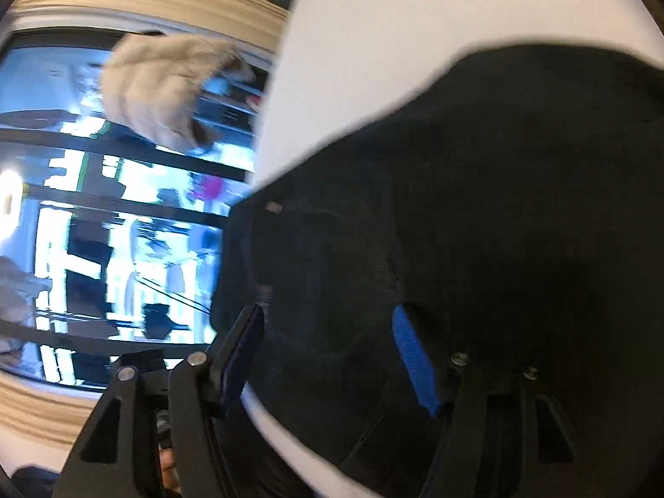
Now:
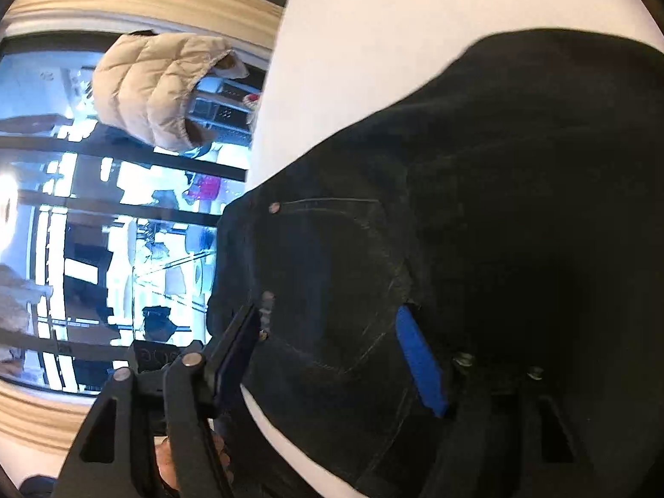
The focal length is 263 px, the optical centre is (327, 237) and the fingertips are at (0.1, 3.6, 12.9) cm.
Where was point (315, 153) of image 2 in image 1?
[314, 158]
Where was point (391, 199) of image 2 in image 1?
[381, 201]
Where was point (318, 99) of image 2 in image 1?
[316, 104]
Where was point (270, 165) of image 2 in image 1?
[273, 168]
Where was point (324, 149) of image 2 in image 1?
[322, 153]
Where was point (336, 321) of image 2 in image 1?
[331, 316]
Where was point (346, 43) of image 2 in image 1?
[342, 51]
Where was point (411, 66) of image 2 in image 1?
[401, 74]
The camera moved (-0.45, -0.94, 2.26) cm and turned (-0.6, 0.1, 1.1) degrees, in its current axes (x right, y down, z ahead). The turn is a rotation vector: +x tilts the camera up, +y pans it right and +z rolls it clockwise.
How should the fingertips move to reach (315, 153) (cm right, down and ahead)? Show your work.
Same point in image 1: (314, 158)
Lens distortion: small
Without the rotation = (314, 158) rotated by (0.6, -0.1, -1.1) degrees = (312, 155)
Disparity in x = 312 − 315 = -3 px, too small to triangulate
Depth by eye ≈ 21.6 cm
Right of the camera ≈ -1.0 cm
Down from the camera ≈ -7.1 cm
From the fingertips = (right, down, depth) − fingertips = (-1.0, -7.1, 21.6) − (0.1, 3.6, 12.9) = (-1.1, -10.7, 8.7) cm
Between the fingers? no
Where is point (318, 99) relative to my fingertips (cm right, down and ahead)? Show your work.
Same point in image 1: (316, 104)
Lens distortion: too large to triangulate
Depth by eye ≈ 24.8 cm
Right of the camera ≈ -0.9 cm
Down from the camera ≈ -14.4 cm
From the fingertips = (right, down, depth) − fingertips = (-0.9, -14.4, 24.8) − (0.1, 3.6, 12.9) = (-1.0, -18.0, 11.9) cm
Between the fingers? no
